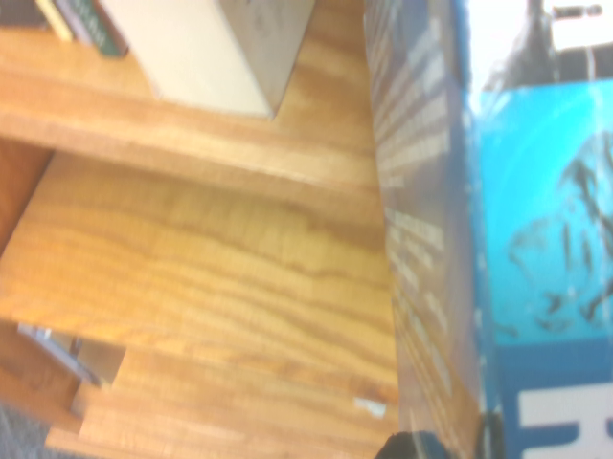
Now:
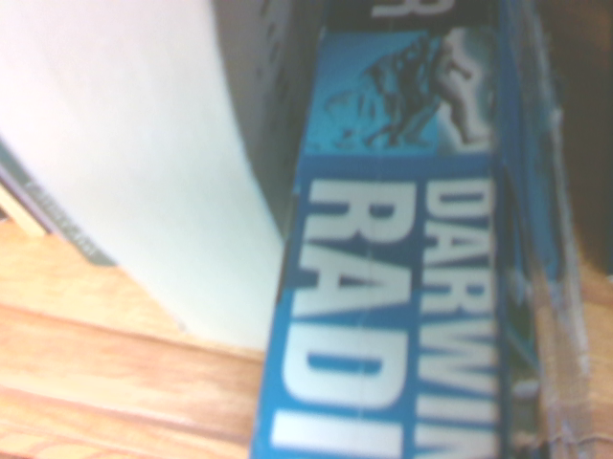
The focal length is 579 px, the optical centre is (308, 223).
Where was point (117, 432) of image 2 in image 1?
[146, 318]
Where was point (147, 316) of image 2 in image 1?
[139, 90]
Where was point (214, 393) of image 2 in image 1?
[182, 135]
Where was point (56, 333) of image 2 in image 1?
[77, 96]
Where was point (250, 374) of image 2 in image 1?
[208, 126]
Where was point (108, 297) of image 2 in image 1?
[113, 78]
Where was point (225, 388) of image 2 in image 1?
[190, 133]
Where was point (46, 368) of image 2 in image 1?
[71, 115]
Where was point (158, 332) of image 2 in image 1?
[146, 99]
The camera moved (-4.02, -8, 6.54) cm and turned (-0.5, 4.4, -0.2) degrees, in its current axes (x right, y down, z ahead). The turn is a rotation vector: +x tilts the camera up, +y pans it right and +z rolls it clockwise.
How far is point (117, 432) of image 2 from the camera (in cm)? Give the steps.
Match in image 1: (146, 318)
Lens distortion: small
Without the rotation = (146, 318) rotated by (0.5, -4.4, 0.2) degrees = (97, 314)
Shift in y = 314 - 432 = -118 px
Pixels from centre = 314 - 223 = 91 px
Depth = (focal length * move down - pixels from centre * move ahead) / shift = (579 * (-8) - 91 * 6.54) / (-118) = (-4632 - 595.14) / (-118) = -5227.14 / (-118) = 44.3 cm
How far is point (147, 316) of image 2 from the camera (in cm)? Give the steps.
Match in image 1: (139, 90)
Lens distortion: small
Without the rotation = (139, 90) rotated by (0.5, -4.4, 0.2) degrees = (90, 80)
Shift in y = 80 - 316 = -236 px
Pixels from centre = 80 - 223 = -143 px
Depth = (focal length * move down - pixels from centre * move ahead) / shift = (579 * (-8) - (-143) * 6.54) / (-236) = (-4632 - (-935.22)) / (-236) = -3696.78 / (-236) = 15.7 cm
